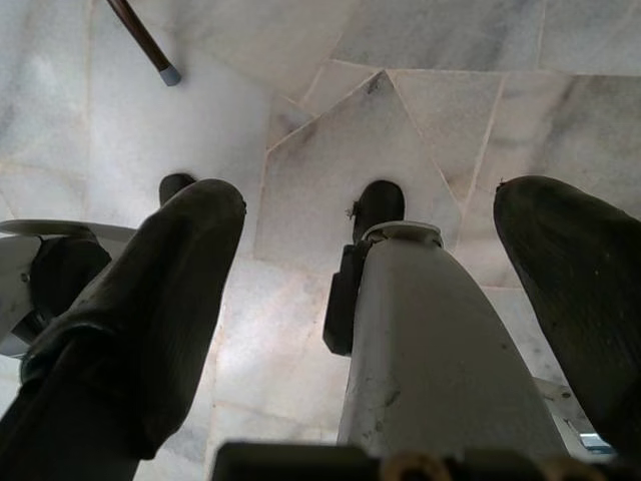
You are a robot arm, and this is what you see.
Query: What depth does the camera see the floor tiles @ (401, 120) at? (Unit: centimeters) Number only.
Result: 58.5
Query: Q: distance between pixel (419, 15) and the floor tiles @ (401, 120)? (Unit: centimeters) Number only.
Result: 14.1
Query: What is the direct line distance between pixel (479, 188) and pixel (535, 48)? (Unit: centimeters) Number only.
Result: 20.4
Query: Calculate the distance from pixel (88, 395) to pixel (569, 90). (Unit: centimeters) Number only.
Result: 67.8
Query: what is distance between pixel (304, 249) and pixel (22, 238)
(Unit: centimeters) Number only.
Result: 38.3
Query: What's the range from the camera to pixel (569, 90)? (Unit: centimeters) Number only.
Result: 57.0
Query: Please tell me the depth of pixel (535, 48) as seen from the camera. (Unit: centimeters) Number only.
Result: 56.1
